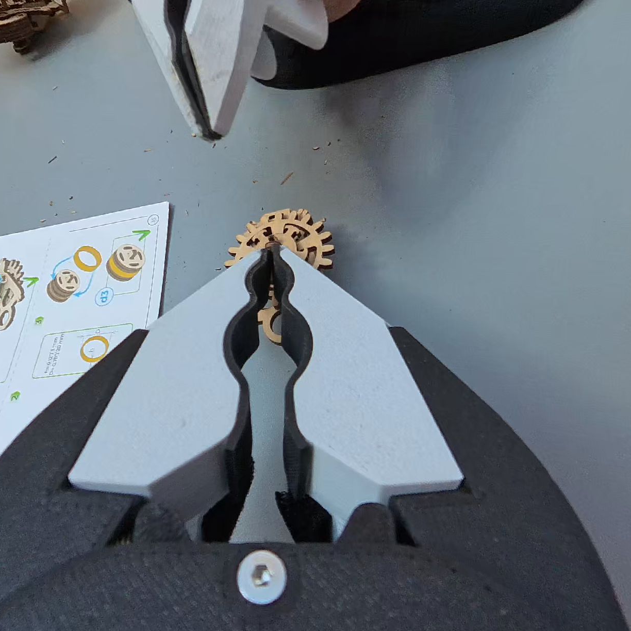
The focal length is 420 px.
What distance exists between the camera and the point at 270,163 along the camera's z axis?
0.673 ft

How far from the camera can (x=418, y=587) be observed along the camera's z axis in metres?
0.053

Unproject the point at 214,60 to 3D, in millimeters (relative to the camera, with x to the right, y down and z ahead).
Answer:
(-28, -71, 107)

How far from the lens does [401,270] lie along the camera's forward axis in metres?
0.172

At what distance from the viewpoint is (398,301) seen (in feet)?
0.550

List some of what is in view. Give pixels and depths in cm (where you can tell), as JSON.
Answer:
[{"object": "grey table", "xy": [503, 302], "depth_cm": 16.1}, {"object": "pale wooden gear assembly", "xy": [280, 237]}]

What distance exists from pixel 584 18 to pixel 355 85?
110 millimetres

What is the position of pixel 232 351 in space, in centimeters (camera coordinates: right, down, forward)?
(-2.0, 0.8, 9.8)

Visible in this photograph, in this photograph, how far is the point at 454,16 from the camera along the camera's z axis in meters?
0.197

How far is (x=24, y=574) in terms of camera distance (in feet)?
0.174

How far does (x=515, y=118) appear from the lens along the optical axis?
0.623 feet

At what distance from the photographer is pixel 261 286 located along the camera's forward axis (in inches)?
4.82

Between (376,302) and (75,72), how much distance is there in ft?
0.900

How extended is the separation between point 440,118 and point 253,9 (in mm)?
118
